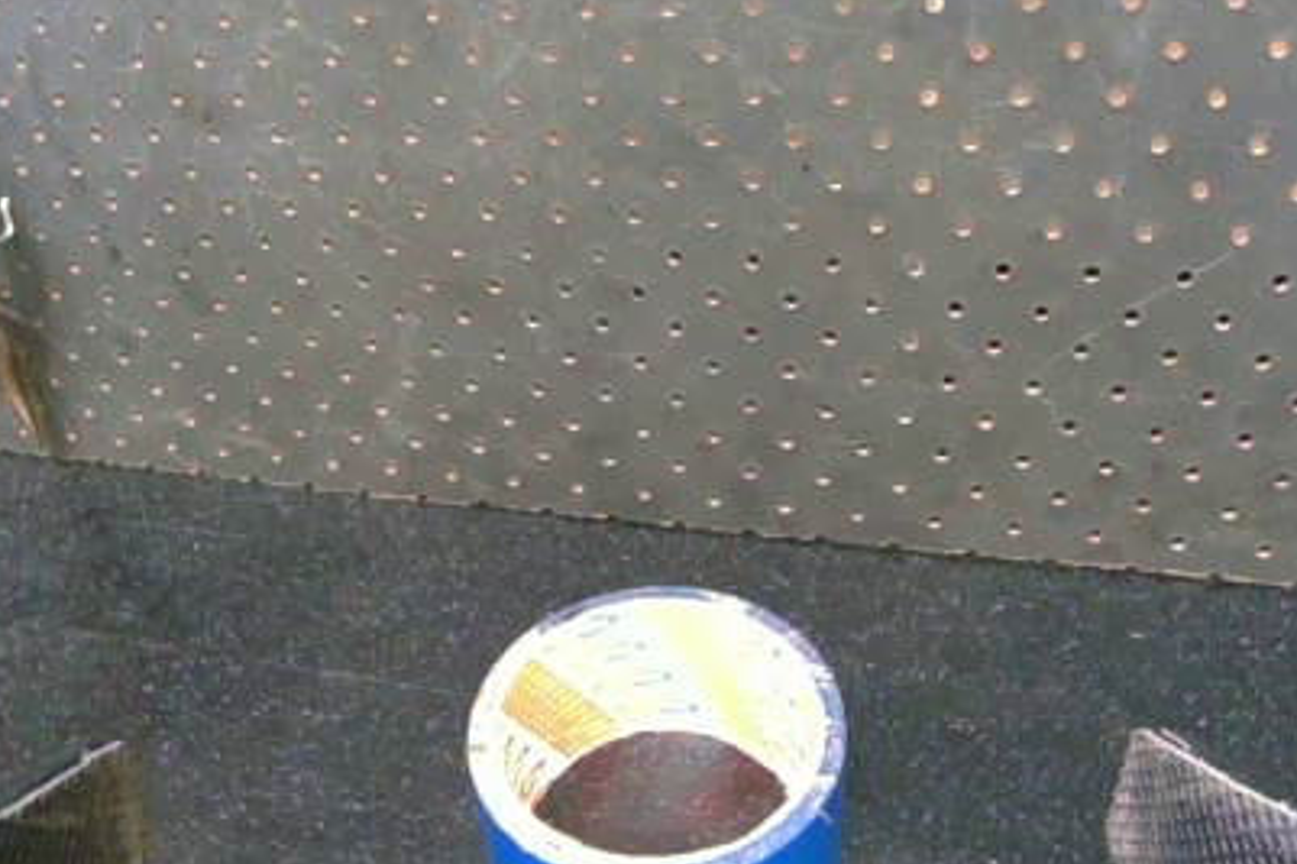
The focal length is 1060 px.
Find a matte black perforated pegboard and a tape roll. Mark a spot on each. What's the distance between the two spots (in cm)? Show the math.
Matte black perforated pegboard: pixel (1056, 211), depth ~ 31.7 cm
Tape roll: pixel (651, 664), depth ~ 29.3 cm
Gap across the image ~ 17.8 cm
Depth gap = 31.7 - 29.3 = 2.4 cm
Straight-line distance = sqrt(gap across the image**2 + depth gap**2) = sqrt(17.8**2 + 2.4**2) = 18.0 cm
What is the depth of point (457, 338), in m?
0.390
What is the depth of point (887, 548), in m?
0.381
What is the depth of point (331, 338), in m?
0.404
